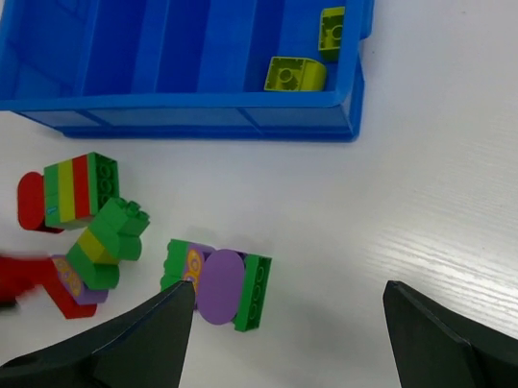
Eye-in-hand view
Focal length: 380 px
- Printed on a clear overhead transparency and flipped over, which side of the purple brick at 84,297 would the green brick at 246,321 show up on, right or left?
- left
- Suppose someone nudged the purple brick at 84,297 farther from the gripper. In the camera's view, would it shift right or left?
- left
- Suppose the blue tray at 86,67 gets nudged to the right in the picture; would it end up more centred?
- yes
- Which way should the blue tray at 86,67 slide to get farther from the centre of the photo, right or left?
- left
